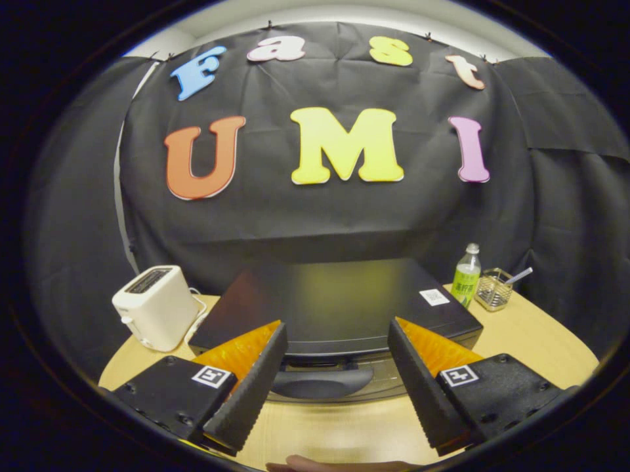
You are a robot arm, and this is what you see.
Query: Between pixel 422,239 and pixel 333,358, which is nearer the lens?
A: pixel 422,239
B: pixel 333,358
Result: B: pixel 333,358
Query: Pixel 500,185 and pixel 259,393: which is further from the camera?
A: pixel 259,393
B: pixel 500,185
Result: B: pixel 500,185
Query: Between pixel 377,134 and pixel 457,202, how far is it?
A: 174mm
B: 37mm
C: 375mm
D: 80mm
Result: C: 375mm
